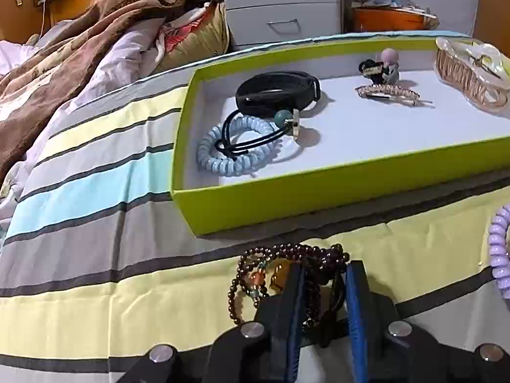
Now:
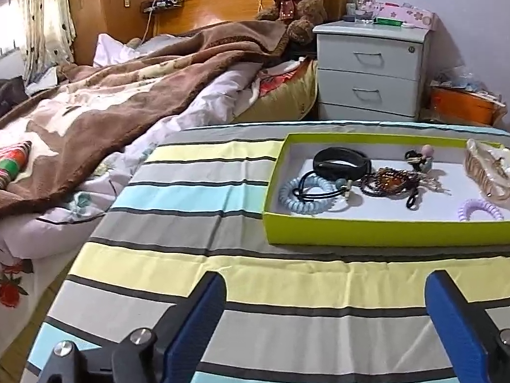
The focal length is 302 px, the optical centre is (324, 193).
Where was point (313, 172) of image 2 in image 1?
[238, 112]
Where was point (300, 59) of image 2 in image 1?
[206, 5]
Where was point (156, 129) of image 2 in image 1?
[54, 120]
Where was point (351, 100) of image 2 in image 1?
[267, 36]
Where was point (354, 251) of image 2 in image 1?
[332, 217]
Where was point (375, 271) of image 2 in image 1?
[374, 242]
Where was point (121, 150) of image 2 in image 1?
[23, 158]
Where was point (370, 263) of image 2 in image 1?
[362, 231]
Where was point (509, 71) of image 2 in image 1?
out of view
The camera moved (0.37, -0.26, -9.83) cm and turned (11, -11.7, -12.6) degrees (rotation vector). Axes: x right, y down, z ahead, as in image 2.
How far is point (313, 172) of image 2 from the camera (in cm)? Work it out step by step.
Match in image 1: (238, 112)
Lens distortion: small
Corrected for the turn = (238, 112) rotated by (-11, 11.7, 12.6) degrees = (315, 164)
Shift in y = 164 - 172 = -8 px, too small to triangulate
Depth ≈ 31.6 cm
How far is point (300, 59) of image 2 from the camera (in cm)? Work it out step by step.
Match in image 1: (206, 5)
Lens distortion: too large to triangulate
Depth ≈ 112.5 cm
